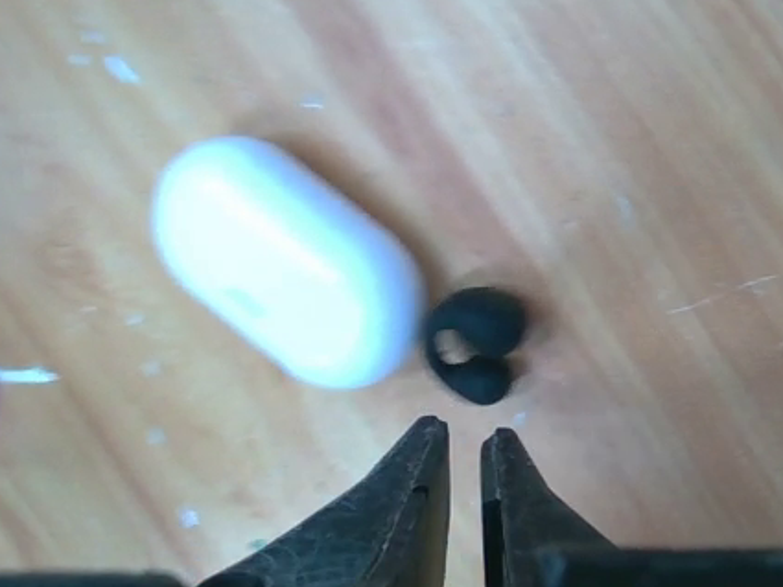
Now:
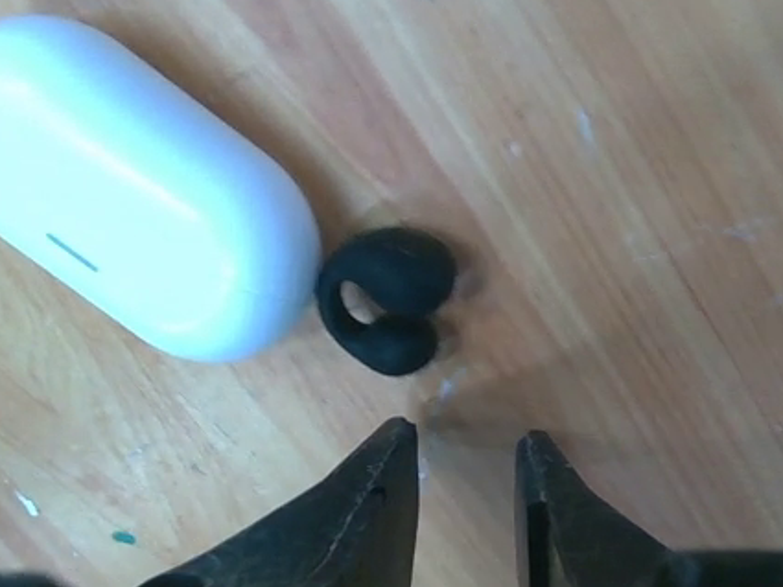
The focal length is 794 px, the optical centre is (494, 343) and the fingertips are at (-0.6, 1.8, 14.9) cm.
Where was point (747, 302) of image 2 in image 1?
[760, 346]
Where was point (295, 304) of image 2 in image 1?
[405, 346]
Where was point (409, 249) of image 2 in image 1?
[493, 303]
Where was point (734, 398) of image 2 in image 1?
[755, 427]
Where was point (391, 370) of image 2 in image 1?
[475, 402]
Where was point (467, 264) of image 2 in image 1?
[537, 316]
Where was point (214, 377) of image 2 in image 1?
[339, 408]
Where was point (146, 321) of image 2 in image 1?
[294, 355]
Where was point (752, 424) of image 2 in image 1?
[772, 450]
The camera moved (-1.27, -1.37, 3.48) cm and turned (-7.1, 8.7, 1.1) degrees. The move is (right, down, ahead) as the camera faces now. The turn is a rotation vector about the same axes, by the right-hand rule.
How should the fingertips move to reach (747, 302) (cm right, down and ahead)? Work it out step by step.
Match in image 1: (760, 346)
Lens distortion: small
Without the rotation = (760, 346) rotated by (7.1, -8.7, -1.1) degrees = (632, 245)
Parallax in x = 632 - 747 = -115 px
Pixels from centre = 632 - 494 = 138 px
Depth = (focal length * move right - pixels from centre * move ahead) / parallax = (794 * (-1.27) - 138 * 3.48) / (-115) = (-1008.38 - 480.24) / (-115) = -1488.62 / (-115) = 12.9 cm
Right of the camera = (x - centre x) * depth / focal length = (747 - 494) * 12.9 / 794 = 4.1 cm
Down from the camera = (y - centre y) * depth / focal length = (302 - 343) * 12.9 / 794 = -0.7 cm
Offset = (right, down, depth) - fingertips = (4.1, -0.7, 12.9) - (-0.6, 1.8, 14.9) = (4.7, -2.5, -2.0) cm
Would the fingertips close on that exact spot? no
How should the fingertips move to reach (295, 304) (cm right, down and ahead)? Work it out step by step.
Match in image 1: (405, 346)
Lens distortion: small
Without the rotation = (405, 346) rotated by (7.1, -8.7, -1.1) degrees = (278, 249)
Parallax in y = 249 - 304 = -55 px
Pixels from centre = 249 - 343 = -94 px
Depth = (focal length * move down - pixels from centre * move ahead) / parallax = (794 * (-1.37) - (-94) * 3.48) / (-55) = (-1087.78 - (-327.12)) / (-55) = -760.66 / (-55) = 13.8 cm
Right of the camera = (x - centre x) * depth / focal length = (295 - 494) * 13.8 / 794 = -3.5 cm
Down from the camera = (y - centre y) * depth / focal length = (304 - 343) * 13.8 / 794 = -0.7 cm
Offset = (right, down, depth) - fingertips = (-3.5, -0.7, 13.8) - (-0.6, 1.8, 14.9) = (-2.9, -2.5, -1.1) cm
Would the fingertips close on that exact spot? no
